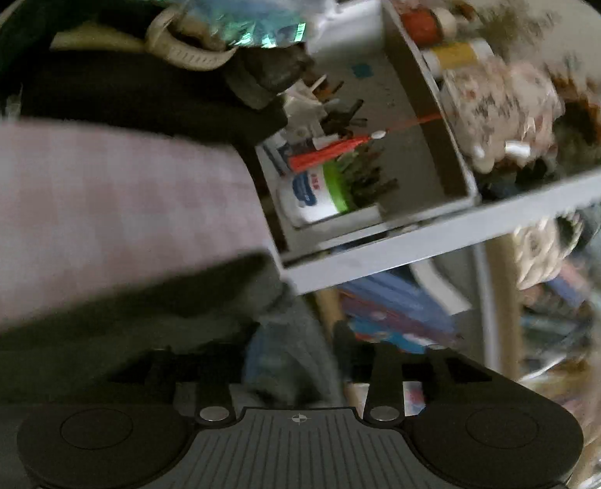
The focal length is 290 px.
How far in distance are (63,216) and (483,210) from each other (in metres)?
0.422

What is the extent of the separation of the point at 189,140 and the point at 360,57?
1.693ft

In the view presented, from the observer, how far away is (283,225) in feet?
1.530

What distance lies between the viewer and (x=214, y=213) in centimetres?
29.0

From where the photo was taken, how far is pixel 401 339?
46.4cm

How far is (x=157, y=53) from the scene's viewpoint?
0.200m

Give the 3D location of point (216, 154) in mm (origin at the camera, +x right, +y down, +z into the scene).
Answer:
(-100, -108, 324)

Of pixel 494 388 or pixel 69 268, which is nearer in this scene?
pixel 494 388

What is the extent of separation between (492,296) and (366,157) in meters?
0.358

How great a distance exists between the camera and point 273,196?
460 millimetres

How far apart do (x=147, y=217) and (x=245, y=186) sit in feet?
0.602

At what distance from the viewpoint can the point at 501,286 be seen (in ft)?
1.248

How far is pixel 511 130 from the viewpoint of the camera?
0.920 ft

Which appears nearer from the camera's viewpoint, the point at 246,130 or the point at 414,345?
the point at 246,130

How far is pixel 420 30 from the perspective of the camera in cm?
34.1

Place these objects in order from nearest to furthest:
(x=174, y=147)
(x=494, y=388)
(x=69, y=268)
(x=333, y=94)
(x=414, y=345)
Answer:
1. (x=494, y=388)
2. (x=69, y=268)
3. (x=174, y=147)
4. (x=414, y=345)
5. (x=333, y=94)

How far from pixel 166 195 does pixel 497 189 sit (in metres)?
0.443

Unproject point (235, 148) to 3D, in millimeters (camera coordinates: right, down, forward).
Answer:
(-89, -133, 378)

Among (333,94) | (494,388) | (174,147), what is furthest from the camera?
(333,94)

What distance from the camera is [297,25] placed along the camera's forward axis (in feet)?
0.698

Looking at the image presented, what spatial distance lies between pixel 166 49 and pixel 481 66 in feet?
1.309

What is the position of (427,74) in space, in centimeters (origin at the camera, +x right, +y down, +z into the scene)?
(19.7, -26.8, 36.5)

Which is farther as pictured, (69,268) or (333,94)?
(333,94)
